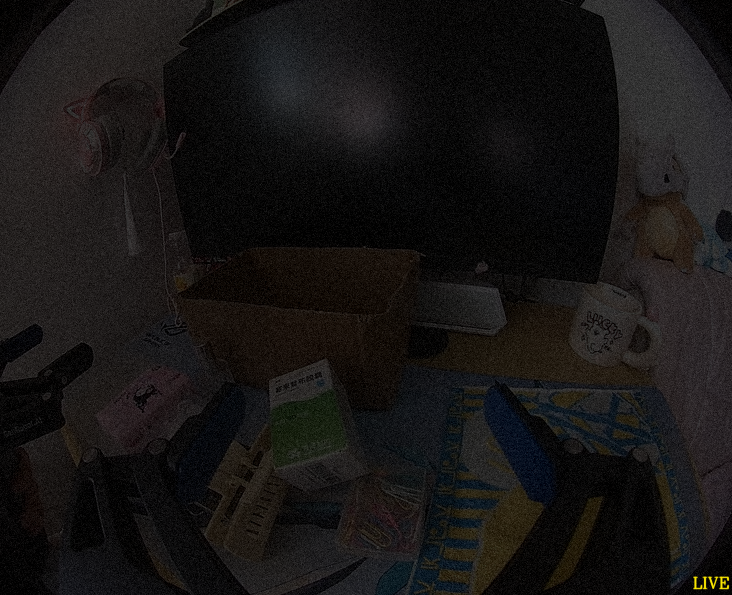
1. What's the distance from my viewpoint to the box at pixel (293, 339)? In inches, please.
8.4 inches
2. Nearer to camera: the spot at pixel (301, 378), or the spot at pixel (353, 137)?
the spot at pixel (301, 378)
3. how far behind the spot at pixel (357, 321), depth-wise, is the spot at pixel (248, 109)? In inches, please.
3.1 inches
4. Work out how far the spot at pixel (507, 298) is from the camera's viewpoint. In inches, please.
15.6 inches
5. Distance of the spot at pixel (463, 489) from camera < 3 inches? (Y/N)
N
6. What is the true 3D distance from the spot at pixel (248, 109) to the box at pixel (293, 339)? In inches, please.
11.4 inches
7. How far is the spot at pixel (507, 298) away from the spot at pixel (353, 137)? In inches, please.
12.4 inches
